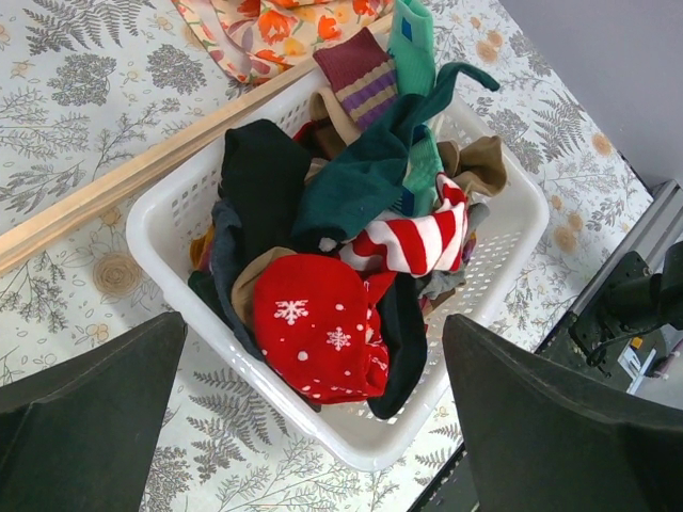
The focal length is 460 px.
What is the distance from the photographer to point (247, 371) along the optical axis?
30.4cm

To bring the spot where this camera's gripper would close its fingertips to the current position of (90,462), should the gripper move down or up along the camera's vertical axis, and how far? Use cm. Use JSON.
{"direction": "down", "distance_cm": 2.0}

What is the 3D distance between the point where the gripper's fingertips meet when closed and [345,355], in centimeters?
16.1

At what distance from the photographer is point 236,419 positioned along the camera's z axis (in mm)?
393

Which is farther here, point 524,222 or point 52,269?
point 524,222

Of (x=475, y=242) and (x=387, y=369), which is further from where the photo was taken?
(x=475, y=242)

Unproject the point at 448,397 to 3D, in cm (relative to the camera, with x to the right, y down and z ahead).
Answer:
(11.3, 14.9, 48.8)

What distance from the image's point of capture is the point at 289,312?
0.305 metres

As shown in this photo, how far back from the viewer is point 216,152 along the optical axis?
1.135 feet

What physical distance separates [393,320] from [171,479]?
0.220m

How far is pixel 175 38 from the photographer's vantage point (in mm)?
488

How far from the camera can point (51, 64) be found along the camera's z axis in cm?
42.4

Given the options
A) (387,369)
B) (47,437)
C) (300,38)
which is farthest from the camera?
(300,38)

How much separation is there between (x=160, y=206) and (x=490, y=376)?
0.276m

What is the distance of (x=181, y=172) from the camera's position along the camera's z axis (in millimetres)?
332

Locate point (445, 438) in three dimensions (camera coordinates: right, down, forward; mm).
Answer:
(106, 187, 471)

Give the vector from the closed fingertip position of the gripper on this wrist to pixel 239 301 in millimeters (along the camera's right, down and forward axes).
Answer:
(-61, 11, 164)

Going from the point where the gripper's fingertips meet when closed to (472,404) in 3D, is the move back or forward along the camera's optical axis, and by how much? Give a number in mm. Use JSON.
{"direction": "back", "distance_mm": 26}

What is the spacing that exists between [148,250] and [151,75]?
25.1 centimetres

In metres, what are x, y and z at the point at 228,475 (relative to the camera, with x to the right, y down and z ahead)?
(-0.095, 0.184, 0.377)

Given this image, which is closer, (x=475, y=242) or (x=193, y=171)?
(x=193, y=171)

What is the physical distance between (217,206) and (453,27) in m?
0.530

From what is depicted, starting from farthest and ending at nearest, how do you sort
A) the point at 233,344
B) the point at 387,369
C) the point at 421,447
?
the point at 421,447, the point at 387,369, the point at 233,344

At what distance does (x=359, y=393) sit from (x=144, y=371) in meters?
0.225

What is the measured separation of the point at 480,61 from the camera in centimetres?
69.0

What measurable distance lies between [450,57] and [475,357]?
639mm

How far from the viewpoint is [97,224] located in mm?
396
